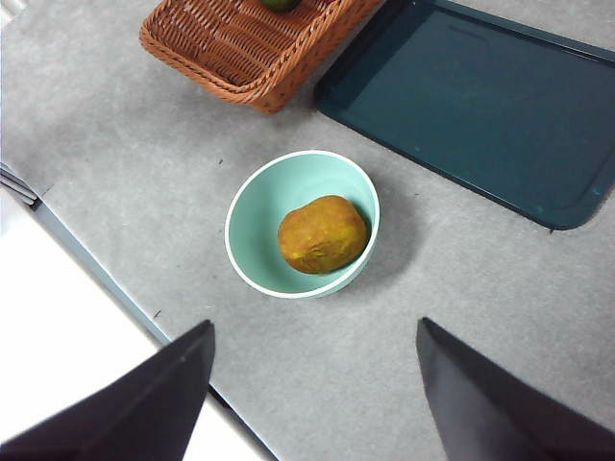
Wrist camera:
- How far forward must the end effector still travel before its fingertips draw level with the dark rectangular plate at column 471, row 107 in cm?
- 28.7 centimetres.
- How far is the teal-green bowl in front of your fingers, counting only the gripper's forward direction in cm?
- 24.6 centimetres.
